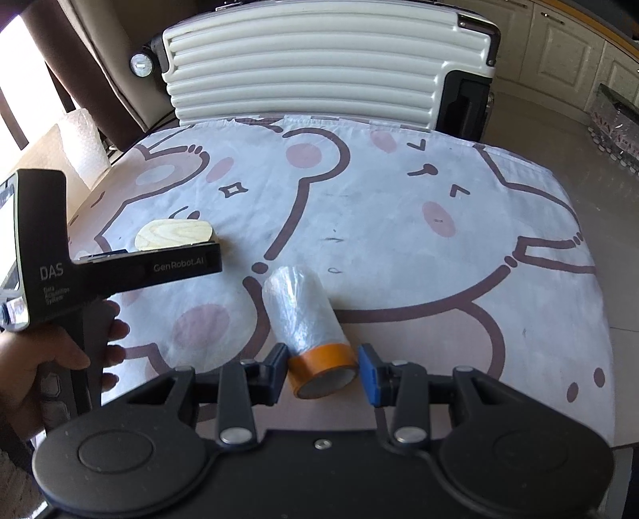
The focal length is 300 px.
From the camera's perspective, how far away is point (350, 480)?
0.150ft

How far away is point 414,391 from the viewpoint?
0.08 metres

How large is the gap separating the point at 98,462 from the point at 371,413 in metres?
0.14

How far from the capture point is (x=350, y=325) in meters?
0.18

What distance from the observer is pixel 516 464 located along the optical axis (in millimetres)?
41

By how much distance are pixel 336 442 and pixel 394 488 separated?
18 mm

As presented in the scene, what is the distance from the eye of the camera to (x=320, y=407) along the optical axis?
15.4 centimetres

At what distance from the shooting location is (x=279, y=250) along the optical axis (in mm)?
206

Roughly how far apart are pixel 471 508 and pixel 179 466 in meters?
0.05

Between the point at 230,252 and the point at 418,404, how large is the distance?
177 mm

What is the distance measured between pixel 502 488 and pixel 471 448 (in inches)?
0.52

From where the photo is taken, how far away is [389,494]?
0.04m

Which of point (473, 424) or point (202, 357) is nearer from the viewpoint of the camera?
point (473, 424)

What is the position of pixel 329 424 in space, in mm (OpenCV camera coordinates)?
(2, 76, 149)

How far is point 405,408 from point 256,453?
0.124ft

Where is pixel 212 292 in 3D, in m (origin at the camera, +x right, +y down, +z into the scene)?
(-0.076, 0.006, 0.192)

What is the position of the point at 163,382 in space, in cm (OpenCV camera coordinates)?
(-4.9, 3.0, 7.8)

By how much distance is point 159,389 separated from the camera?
75 millimetres

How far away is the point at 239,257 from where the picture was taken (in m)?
0.21

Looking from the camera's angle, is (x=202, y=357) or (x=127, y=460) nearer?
(x=127, y=460)

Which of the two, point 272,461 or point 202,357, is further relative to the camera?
point 202,357
